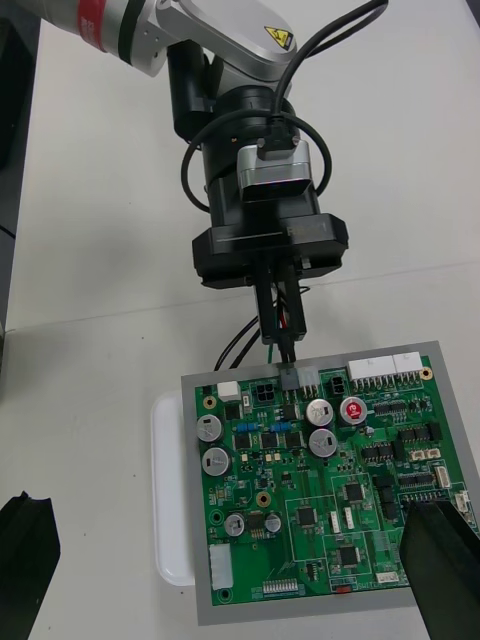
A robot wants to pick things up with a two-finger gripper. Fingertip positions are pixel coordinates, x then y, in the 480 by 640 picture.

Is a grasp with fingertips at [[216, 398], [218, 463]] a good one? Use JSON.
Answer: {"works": false, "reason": "blocked"}

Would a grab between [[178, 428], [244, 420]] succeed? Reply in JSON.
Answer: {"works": true}

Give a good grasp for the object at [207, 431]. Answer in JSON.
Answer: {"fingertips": [[188, 430], [235, 427]]}

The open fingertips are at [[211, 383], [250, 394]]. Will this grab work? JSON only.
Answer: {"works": true}

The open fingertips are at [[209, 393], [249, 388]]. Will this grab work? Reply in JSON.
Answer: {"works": true}

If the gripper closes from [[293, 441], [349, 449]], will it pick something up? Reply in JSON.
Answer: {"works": true}

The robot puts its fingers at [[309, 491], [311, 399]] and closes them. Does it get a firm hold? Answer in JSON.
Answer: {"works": false, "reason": "blocked"}

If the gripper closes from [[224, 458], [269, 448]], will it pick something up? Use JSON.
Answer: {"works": false, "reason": "finger_hits_object"}

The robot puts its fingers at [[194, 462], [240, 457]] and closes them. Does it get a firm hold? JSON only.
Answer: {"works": true}

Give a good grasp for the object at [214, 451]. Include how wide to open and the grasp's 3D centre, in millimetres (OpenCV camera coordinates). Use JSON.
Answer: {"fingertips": [[192, 465], [243, 460]], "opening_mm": 35, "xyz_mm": [-11, 97, 270]}

